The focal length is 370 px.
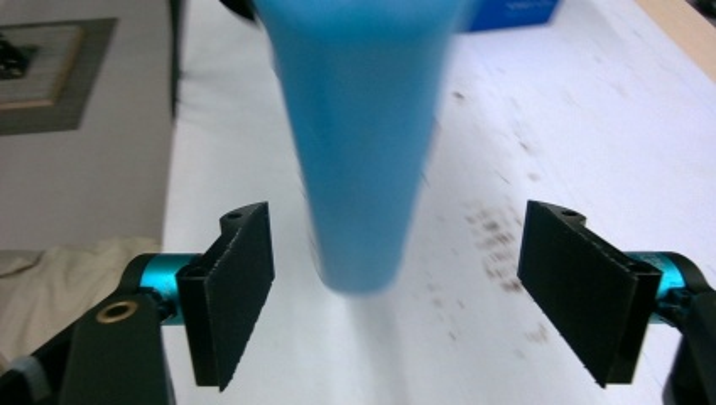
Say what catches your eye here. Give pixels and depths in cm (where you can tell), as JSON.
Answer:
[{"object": "box", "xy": [514, 14]}, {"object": "bottle", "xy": [358, 144], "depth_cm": 8.1}]

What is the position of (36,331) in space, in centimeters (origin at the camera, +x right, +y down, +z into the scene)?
(-30.0, 12.1, 34.0)

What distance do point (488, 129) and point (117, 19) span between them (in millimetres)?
1633

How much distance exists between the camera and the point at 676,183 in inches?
11.37

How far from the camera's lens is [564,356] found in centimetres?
22.5

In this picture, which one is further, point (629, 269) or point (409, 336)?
point (409, 336)

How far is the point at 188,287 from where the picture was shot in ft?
0.216

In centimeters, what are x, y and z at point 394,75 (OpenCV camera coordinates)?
(0.7, -2.5, 7.2)

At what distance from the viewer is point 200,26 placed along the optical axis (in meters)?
0.396

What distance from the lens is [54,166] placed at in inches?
41.36

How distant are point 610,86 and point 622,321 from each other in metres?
0.361

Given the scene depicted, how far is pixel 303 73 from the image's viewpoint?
7.4 cm

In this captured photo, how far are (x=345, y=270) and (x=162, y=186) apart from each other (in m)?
1.046

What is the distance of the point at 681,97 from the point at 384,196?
0.396m

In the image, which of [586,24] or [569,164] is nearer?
[569,164]

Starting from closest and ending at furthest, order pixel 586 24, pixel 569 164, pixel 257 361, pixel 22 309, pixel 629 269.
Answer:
pixel 629 269, pixel 257 361, pixel 569 164, pixel 22 309, pixel 586 24

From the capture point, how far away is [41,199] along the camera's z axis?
3.259ft

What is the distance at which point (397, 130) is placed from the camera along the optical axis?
81 mm
